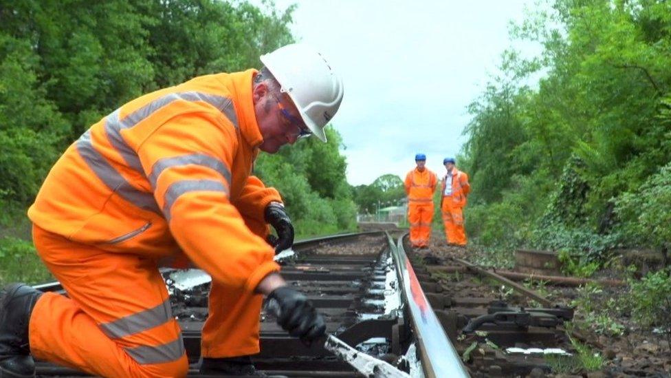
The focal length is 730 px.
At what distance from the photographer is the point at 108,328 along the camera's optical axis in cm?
250

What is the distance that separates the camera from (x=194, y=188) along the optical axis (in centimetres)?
209

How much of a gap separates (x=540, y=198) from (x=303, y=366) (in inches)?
695

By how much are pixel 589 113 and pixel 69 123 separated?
8831mm

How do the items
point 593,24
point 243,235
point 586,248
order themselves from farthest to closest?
point 593,24, point 586,248, point 243,235

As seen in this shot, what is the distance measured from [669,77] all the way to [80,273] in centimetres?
805

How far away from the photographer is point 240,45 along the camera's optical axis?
79.3ft

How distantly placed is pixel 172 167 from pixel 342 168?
64078 mm

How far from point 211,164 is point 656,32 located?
929 centimetres

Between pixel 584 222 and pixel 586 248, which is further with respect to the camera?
pixel 584 222

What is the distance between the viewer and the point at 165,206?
213 centimetres

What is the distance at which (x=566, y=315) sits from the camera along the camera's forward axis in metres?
4.32

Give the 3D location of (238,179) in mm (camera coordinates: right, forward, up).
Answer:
(-370, 2783, 37)

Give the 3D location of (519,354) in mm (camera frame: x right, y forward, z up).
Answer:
(967, 3818, -868)

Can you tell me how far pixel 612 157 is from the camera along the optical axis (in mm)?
9508

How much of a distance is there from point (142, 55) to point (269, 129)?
608 inches

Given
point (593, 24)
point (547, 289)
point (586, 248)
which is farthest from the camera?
point (593, 24)

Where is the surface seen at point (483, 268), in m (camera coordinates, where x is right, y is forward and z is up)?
(1.81, 8.89, -0.97)

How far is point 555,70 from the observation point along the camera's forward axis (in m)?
25.6

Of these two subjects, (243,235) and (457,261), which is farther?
(457,261)

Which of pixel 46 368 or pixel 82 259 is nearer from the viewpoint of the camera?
pixel 82 259

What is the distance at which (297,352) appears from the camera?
11.3ft

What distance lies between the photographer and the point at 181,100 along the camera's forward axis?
93.9 inches
